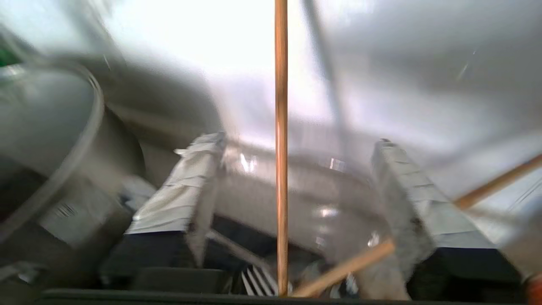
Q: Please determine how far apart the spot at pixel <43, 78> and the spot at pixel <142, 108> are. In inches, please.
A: 4.4
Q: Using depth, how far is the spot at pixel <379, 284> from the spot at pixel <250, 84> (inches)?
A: 8.5
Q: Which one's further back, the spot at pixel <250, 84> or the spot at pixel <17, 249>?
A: spot at pixel <250, 84>
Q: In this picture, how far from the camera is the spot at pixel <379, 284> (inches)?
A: 9.0
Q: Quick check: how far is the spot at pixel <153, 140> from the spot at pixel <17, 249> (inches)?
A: 9.1
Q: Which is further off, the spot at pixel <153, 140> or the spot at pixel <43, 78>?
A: spot at pixel <153, 140>
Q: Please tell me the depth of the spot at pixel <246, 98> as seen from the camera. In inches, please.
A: 11.3
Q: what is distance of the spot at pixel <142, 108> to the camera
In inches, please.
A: 15.2
